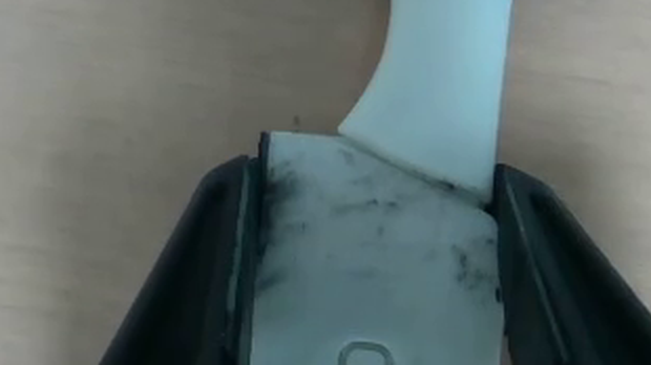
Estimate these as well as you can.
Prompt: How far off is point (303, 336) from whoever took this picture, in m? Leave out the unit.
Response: 0.110

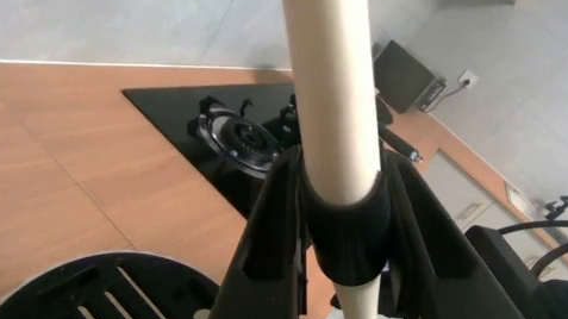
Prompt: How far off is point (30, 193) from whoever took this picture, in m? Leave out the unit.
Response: 0.432

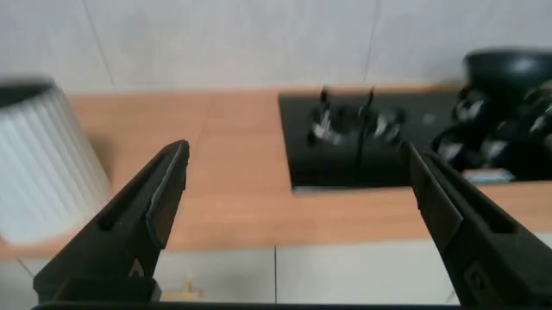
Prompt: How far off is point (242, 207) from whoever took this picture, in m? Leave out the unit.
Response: 0.439

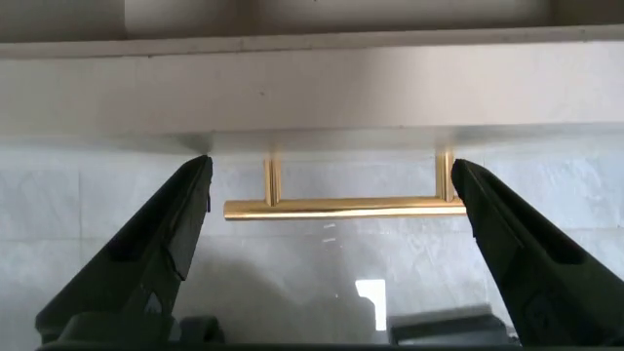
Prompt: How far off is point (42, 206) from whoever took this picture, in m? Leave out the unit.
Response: 0.580

